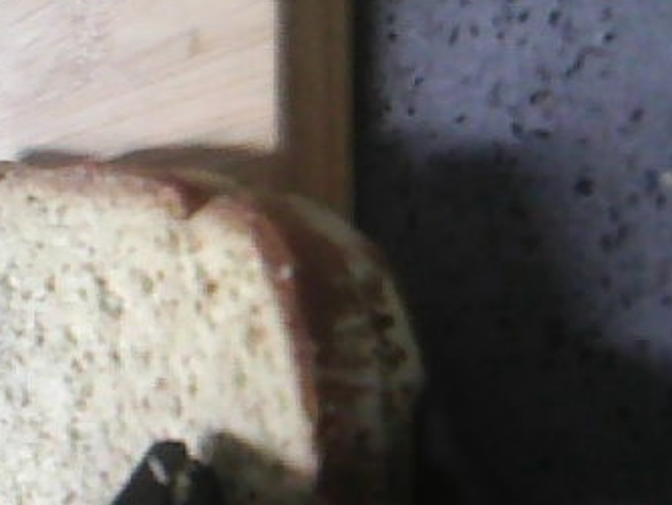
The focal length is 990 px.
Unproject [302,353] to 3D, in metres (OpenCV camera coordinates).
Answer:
(-0.004, 0.011, 0.107)

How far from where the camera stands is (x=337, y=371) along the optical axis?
0.105m

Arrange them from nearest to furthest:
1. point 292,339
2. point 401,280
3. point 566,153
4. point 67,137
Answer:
point 292,339, point 566,153, point 401,280, point 67,137

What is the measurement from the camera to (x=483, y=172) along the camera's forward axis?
0.139 meters

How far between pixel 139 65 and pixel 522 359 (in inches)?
3.60

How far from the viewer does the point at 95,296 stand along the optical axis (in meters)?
0.149

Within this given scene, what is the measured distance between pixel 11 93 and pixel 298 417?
150mm

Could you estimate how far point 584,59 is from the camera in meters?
0.128

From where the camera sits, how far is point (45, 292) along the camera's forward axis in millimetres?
164

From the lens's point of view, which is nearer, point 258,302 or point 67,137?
point 258,302

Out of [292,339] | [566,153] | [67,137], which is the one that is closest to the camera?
[292,339]

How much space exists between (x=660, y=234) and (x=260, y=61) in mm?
65

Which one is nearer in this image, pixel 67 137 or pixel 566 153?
pixel 566 153

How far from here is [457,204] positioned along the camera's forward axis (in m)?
0.142

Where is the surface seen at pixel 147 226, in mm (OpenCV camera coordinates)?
(-27, -4, 138)

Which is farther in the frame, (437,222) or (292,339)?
(437,222)

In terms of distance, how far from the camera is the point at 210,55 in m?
0.163

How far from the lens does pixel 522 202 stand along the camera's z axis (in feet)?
0.439

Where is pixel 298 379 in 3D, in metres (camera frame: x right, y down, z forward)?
(-0.004, 0.014, 0.106)

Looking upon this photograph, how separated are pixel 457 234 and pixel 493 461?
32 mm

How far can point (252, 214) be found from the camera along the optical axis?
121mm

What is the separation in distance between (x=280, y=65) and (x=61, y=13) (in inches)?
3.12
